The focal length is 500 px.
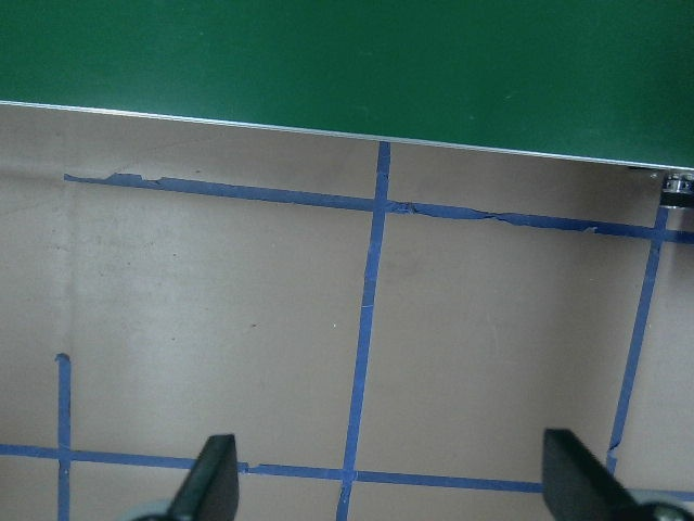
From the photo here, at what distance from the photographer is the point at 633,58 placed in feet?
1.08

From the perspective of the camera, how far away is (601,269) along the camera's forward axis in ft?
1.40

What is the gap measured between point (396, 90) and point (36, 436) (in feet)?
1.36

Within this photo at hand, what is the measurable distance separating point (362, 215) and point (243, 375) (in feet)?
0.56

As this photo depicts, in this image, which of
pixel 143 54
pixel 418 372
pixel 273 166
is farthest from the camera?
pixel 418 372

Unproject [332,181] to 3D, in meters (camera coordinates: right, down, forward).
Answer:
(-0.013, -0.065, 0.404)

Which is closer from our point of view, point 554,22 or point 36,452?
point 554,22

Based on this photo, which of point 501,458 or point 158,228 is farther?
point 501,458

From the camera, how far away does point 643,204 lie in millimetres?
417

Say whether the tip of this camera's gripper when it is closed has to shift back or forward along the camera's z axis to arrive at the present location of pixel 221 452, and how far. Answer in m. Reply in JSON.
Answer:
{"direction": "back", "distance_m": 0.027}

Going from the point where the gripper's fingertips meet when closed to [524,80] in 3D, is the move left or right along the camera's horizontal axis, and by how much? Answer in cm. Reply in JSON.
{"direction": "right", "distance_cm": 10.3}

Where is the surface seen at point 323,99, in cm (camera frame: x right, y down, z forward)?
(-1.6, -10.5, 32.5)

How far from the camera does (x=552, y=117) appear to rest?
0.33 meters

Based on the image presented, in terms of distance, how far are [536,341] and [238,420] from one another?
0.27 meters

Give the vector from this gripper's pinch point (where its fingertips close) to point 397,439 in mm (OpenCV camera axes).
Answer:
(32, 100, 289)

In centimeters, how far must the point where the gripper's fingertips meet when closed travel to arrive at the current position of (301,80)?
24.2

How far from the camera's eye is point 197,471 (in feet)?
0.40

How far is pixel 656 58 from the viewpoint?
1.083 ft

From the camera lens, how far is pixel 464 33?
0.32m

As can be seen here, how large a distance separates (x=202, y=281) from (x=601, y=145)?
1.033 feet

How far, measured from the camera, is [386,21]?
12.66 inches

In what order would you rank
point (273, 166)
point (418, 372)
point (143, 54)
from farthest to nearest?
point (418, 372) → point (273, 166) → point (143, 54)

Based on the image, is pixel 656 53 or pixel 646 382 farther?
pixel 646 382

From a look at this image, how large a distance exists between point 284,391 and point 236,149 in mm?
207

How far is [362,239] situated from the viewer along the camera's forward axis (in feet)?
1.36

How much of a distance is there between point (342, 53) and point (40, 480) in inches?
17.35

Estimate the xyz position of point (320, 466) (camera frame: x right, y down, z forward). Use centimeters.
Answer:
(-2.5, 18.3, 45.1)
